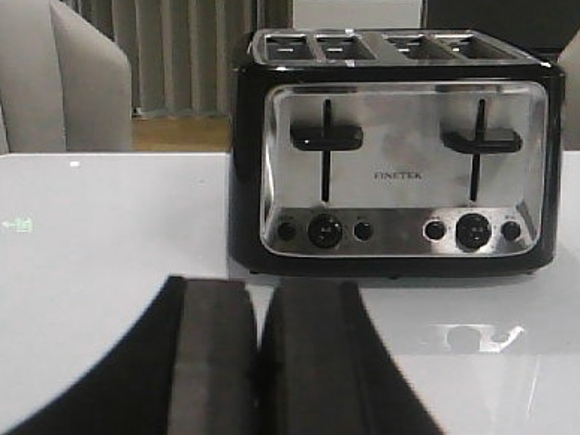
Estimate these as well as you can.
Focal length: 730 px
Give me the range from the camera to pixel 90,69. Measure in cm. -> 159.2 cm
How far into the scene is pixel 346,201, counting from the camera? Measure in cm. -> 57.5 cm
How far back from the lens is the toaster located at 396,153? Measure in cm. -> 56.2 cm
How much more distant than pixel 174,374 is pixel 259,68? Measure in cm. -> 45.8 cm
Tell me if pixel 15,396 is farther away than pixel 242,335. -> Yes
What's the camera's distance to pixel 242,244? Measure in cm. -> 58.5 cm
